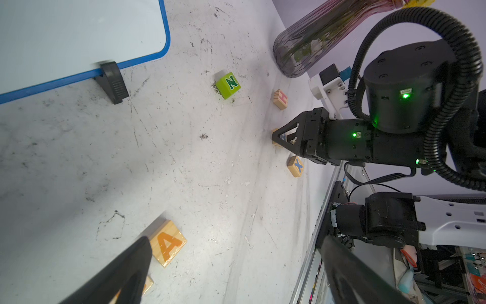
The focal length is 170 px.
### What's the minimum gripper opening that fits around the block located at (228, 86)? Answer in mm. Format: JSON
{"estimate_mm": 33}

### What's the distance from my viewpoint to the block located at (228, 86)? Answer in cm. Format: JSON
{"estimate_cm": 26.8}

